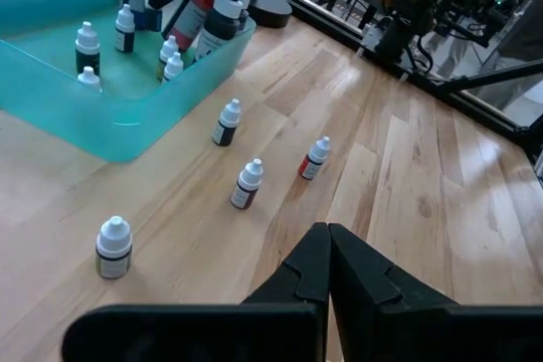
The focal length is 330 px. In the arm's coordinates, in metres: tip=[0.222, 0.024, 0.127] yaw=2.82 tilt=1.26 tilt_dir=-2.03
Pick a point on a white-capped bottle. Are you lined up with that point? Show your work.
White-capped bottle: pixel (316, 156)
Spot straight below the gripper: below the picture
Gap right in the picture ~ 0.043 m
Gap up in the picture ~ 0.198 m
Picture right, in the arm's axes = (cos(yaw), sin(yaw)) = (cos(2.82), sin(2.82)) = (-0.949, 0.316)
Picture up, in the arm's axes = (-sin(yaw), cos(yaw)) = (-0.316, -0.949)
Move = gap right * picture right + gap up * picture up = 0.043 * (-0.949, 0.316) + 0.198 * (-0.316, -0.949) = (-0.103, -0.174) m
Target = tip + move = (0.222, 0.024) + (-0.103, -0.174) = (0.119, -0.150) m
Length of the move = sqrt((-0.103)**2 + (-0.174)**2) = 0.202 m
Lined up (within 0.02 m)? 0.202 >= 0.02, so no
